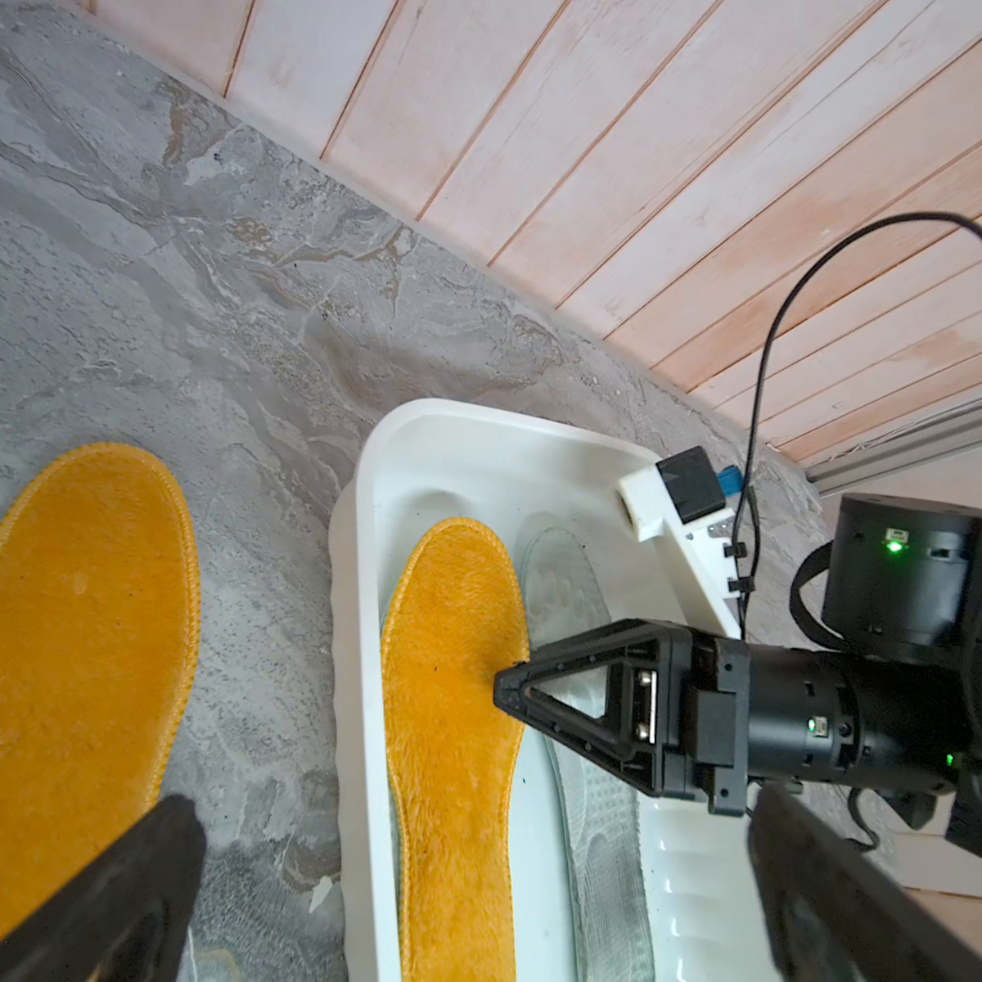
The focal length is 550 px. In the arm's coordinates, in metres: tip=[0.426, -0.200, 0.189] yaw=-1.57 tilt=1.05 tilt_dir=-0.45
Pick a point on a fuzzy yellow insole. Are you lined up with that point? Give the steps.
Fuzzy yellow insole: at (68, 646)
Where the gripper would land, going straight down: (220, 792)
Error right in the image ≈ -0.063 m
Error up in the image ≈ 0.047 m
Image right, in the arm's axes = (cos(yaw), sin(yaw)) = (cos(-1.57), sin(-1.57)) = (0.001, -1.000)
Image up, in the arm's axes = (-sin(yaw), cos(yaw)) = (1.000, 0.001)
Move = error right × image right + error up × image up = -0.063 × (0.001, -1.000) + 0.047 × (1.000, 0.001) = (0.047, 0.063) m
Goal = tip + move = (0.426, -0.200) + (0.047, 0.063) = (0.473, -0.137) m
Length of the move = √(0.047² + 0.063²) = 0.079 m
Lined up (within 0.02 m)? 0.079 ≥ 0.02, so no
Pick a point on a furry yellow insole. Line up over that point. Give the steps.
Furry yellow insole: at (455, 636)
Where the gripper would land, going straight down: (220, 792)
Error right in the image ≈ 0.092 m
Error up in the image ≈ 0.064 m
Image right, in the arm's axes = (cos(yaw), sin(yaw)) = (cos(-1.57), sin(-1.57)) = (0.001, -1.000)
Image up, in the arm's axes = (-sin(yaw), cos(yaw)) = (1.000, 0.001)
Move = error right × image right + error up × image up = 0.092 × (0.001, -1.000) + 0.064 × (1.000, 0.001) = (0.064, -0.092) m
Goal = tip + move = (0.426, -0.200) + (0.064, -0.092) = (0.490, -0.292) m
Length of the move = √(0.064² + (-0.092)²) = 0.112 m
Lined up before moving (within 0.02 m)? 0.112 ≥ 0.02, so no
